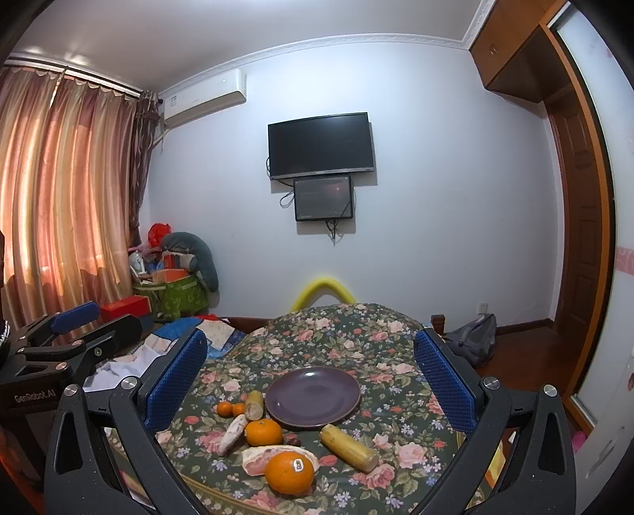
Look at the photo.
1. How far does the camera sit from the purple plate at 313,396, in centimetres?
46.3 cm
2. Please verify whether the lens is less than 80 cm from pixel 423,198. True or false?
false
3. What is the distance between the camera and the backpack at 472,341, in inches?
48.6 in
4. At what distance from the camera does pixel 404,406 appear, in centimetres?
40.4 cm
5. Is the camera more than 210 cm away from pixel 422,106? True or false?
false
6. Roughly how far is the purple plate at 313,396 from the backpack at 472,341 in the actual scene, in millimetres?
1289 mm
